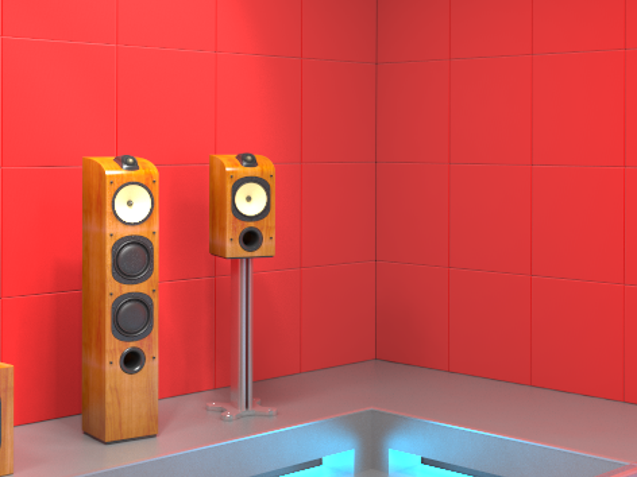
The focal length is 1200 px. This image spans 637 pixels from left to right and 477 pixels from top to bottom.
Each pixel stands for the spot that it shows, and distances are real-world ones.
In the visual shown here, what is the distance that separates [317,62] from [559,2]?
1.24 m

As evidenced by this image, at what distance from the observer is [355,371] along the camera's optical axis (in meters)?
5.83

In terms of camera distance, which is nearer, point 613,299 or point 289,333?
point 613,299

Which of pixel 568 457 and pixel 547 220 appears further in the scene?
pixel 547 220

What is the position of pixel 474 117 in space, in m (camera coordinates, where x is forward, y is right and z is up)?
(5.56, 0.73, 0.56)

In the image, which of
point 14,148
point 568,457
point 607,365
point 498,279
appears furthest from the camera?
point 498,279

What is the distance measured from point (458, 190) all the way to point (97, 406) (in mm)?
1999

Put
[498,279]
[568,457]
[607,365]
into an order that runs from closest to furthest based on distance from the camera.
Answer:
[568,457]
[607,365]
[498,279]

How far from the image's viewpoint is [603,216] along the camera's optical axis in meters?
5.04

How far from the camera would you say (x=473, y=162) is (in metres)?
5.58

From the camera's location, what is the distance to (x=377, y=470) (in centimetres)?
501

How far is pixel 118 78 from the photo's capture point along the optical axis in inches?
198

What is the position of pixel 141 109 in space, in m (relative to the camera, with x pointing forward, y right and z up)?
(5.12, -0.74, 0.54)

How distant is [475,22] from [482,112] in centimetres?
43

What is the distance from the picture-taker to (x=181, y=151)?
208 inches

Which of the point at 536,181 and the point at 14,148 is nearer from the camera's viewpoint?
the point at 14,148

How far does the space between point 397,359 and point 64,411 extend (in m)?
1.74

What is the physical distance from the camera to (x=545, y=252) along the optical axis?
529 cm

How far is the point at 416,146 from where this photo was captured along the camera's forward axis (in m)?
5.85

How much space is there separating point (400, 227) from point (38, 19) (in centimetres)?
206

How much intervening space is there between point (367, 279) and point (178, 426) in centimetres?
159

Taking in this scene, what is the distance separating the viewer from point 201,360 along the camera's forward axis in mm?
5420

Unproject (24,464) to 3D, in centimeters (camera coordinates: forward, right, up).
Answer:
(430, -99, -76)
